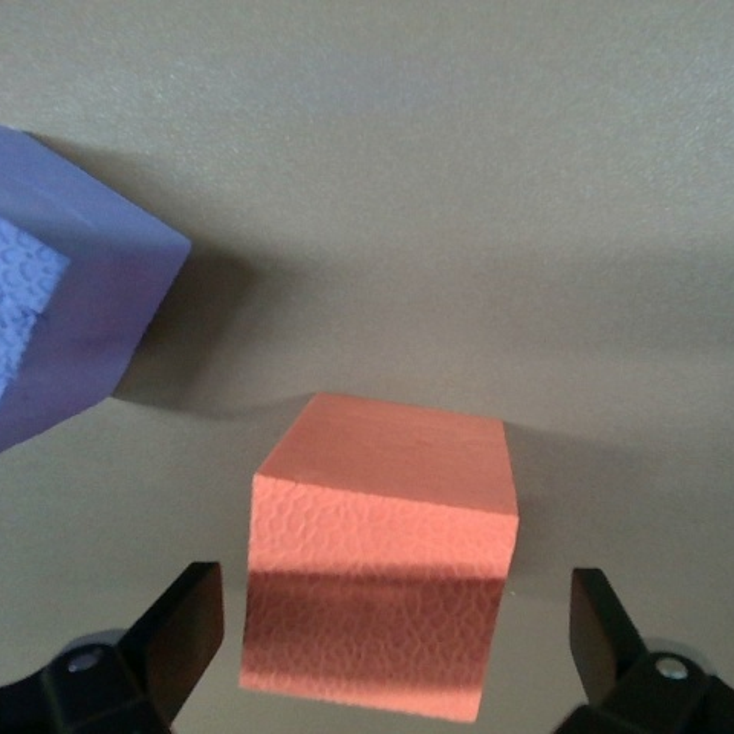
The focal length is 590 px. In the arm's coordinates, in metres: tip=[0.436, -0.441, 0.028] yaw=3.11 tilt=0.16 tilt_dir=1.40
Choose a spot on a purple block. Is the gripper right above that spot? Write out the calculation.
Purple block: at (32, 344)
Going straight down, the gripper lands at: (397, 597)
Offset right in the image ≈ -0.074 m
Offset up in the image ≈ 0.077 m
Image right, in the arm's axes = (cos(yaw), sin(yaw)) = (cos(3.11), sin(3.11)) = (-1.000, 0.032)
Image up, in the arm's axes = (-sin(yaw), cos(yaw)) = (-0.032, -1.000)
Move = offset right × image right + offset up × image up = -0.074 × (-1.000, 0.032) + 0.077 × (-0.032, -1.000) = (0.072, -0.079) m
Target = tip + move = (0.436, -0.441) + (0.072, -0.079) = (0.508, -0.520) m
Distance to move = √(0.072² + (-0.079)²) = 0.107 m
Lined up (within 0.02 m)? 0.107 ≥ 0.02, so no
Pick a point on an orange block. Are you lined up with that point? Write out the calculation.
Orange block: at (383, 572)
Going straight down, the gripper lands at: (397, 597)
Offset right in the image ≈ -0.001 m
Offset up in the image ≈ 0.025 m
Image right, in the arm's axes = (cos(yaw), sin(yaw)) = (cos(3.11), sin(3.11)) = (-1.000, 0.032)
Image up, in the arm's axes = (-sin(yaw), cos(yaw)) = (-0.032, -1.000)
Move = offset right × image right + offset up × image up = -0.001 × (-1.000, 0.032) + 0.025 × (-0.032, -1.000) = (0.000, -0.025) m
Target = tip + move = (0.436, -0.441) + (0.000, -0.025) = (0.436, -0.466) m
Distance to move = √(0.000² + (-0.025)²) = 0.025 m
Lined up (within 0.02 m)? 0.025 ≥ 0.02, so no
